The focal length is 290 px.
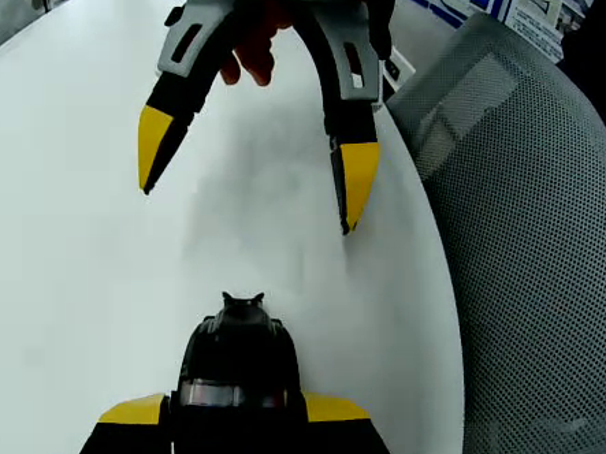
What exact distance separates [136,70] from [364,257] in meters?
0.380

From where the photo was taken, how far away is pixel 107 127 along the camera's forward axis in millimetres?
248

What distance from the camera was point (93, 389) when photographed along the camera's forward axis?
0.127m

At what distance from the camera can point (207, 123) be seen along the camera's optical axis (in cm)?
26.5

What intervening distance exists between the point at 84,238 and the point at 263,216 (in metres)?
0.144

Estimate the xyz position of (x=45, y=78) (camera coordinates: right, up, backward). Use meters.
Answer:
(-0.424, 0.283, -0.309)

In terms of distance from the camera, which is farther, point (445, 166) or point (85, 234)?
point (445, 166)

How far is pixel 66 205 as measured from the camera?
0.191 meters

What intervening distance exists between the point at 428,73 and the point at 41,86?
57.4cm

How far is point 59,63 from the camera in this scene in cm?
33.9

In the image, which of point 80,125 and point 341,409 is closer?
point 341,409

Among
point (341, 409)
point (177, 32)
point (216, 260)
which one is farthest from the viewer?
point (216, 260)

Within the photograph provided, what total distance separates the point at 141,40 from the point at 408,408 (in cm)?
61.5

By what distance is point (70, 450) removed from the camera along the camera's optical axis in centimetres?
9.8

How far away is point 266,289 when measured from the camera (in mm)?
187

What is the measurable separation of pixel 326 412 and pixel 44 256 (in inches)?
9.16

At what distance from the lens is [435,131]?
30.1cm

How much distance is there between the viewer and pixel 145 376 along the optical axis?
141mm

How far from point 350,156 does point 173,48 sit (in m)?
0.114

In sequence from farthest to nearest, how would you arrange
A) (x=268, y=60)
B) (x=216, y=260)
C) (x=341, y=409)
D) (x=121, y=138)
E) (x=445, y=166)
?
(x=445, y=166) → (x=121, y=138) → (x=216, y=260) → (x=268, y=60) → (x=341, y=409)

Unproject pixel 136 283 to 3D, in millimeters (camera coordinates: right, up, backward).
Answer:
(-112, -38, -171)

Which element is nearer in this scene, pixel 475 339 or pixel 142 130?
pixel 142 130

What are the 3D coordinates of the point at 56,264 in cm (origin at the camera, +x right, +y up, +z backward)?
(-18.7, -2.5, -16.3)
